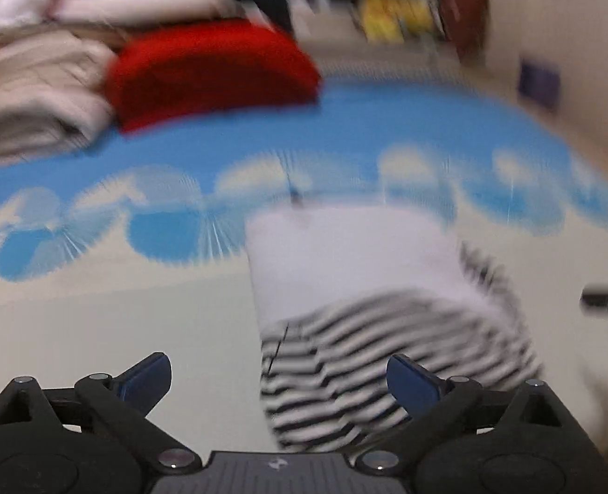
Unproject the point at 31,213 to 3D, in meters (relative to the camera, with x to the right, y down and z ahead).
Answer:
(-0.590, -0.082, 0.582)

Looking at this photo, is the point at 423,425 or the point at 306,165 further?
the point at 306,165

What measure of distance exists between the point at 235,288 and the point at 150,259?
148 mm

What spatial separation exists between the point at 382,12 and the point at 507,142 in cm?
88.2

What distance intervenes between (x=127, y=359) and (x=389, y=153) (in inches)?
24.03

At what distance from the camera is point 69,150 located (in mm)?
768

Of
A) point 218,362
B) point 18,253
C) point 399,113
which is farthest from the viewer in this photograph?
point 399,113

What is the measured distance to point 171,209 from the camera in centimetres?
55.8

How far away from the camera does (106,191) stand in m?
0.627

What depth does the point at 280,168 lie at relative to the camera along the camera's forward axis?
652 millimetres

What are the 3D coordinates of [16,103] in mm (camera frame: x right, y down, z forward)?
(-666, -353, 550)

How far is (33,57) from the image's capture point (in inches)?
21.03

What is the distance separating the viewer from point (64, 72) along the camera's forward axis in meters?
0.601

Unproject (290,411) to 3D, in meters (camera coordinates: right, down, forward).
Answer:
(-0.010, 0.136, 0.266)

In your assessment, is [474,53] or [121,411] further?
[474,53]

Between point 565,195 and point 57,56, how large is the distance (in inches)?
46.01

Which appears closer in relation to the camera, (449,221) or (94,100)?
(449,221)

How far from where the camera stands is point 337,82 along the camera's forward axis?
1183 mm

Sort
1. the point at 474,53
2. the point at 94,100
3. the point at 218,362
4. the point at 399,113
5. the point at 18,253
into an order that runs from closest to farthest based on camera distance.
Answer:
the point at 218,362 < the point at 18,253 < the point at 94,100 < the point at 399,113 < the point at 474,53

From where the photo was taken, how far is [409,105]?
969 millimetres

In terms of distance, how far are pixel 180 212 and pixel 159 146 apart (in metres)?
0.338

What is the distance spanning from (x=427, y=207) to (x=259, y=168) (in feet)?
1.056

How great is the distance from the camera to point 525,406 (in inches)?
2.72
